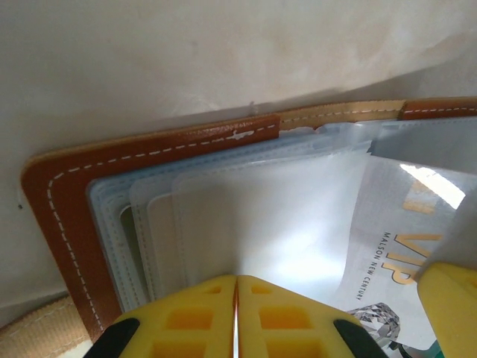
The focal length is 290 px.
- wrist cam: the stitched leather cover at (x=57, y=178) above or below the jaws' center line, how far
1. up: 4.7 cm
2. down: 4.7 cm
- 1. up: 4.7 cm
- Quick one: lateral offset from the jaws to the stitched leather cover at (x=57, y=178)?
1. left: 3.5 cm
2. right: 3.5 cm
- 1. left: 3.5 cm
